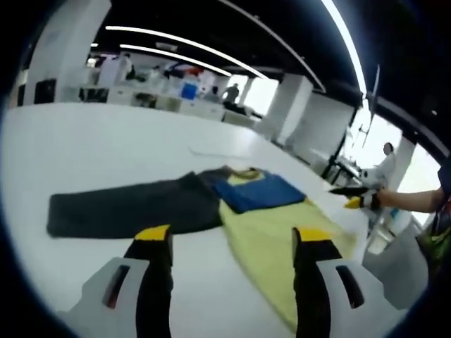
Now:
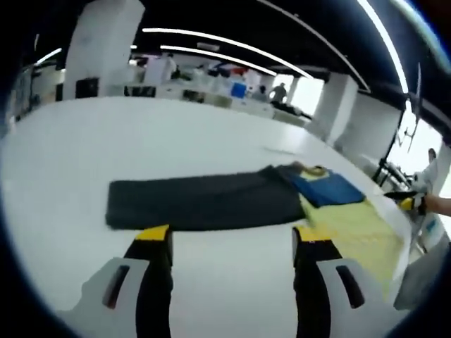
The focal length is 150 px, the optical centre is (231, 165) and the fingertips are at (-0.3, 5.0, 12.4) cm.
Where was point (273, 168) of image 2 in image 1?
[194, 175]
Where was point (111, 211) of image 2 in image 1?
[52, 222]
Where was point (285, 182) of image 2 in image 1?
[205, 188]
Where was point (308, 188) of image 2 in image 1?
[232, 193]
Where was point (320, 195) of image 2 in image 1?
[247, 199]
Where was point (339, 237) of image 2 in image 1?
[269, 241]
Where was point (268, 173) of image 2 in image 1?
[188, 180]
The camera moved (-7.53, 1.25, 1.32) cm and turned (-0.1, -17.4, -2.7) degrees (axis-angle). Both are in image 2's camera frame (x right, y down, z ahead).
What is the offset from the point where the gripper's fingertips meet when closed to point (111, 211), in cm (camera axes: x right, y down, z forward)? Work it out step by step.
Match in image 1: (52, 222)
Lens distortion: too large to triangulate
Depth ≈ 14.2 cm
Right of the camera ≈ -15.7 cm
Down from the camera ≈ 6.0 cm
From the fingertips = (right, down, depth) - fingertips = (-15.7, 6.0, 14.2) - (-0.3, 5.0, 12.4) = (-15.4, 1.0, 1.8) cm
Would closing now pinch that exact spot? no
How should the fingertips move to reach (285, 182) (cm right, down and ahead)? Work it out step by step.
Match in image 1: (205, 188)
Lens distortion: too large to triangulate
Depth ≈ 30.3 cm
Right of the camera ≈ 11.6 cm
Down from the camera ≈ 3.6 cm
From the fingertips = (right, down, depth) - fingertips = (11.6, 3.6, 30.3) - (-0.3, 5.0, 12.4) = (11.9, -1.4, 17.9) cm
Would closing now pinch that exact spot? no
